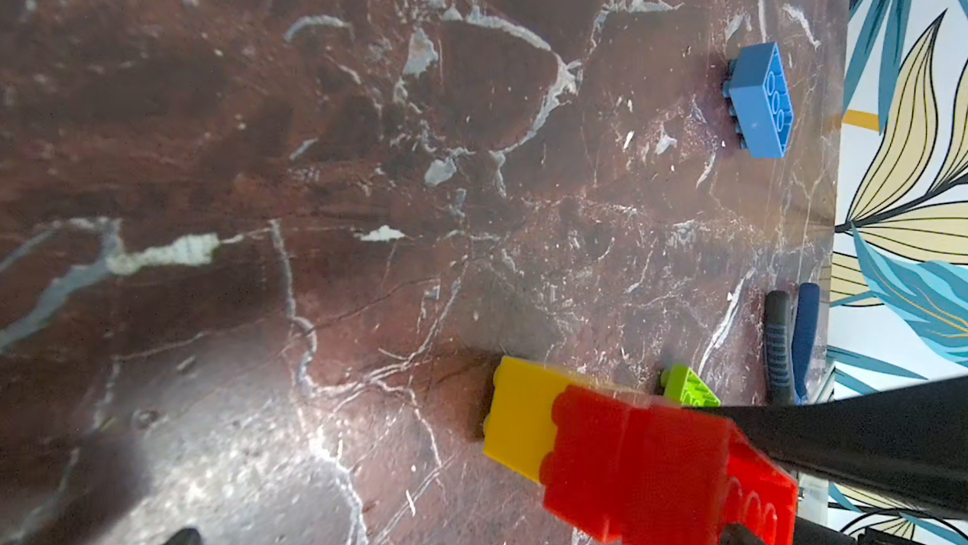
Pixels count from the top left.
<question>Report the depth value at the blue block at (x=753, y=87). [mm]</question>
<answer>300 millimeters</answer>
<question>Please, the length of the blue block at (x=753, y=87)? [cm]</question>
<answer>6.9 centimeters</answer>
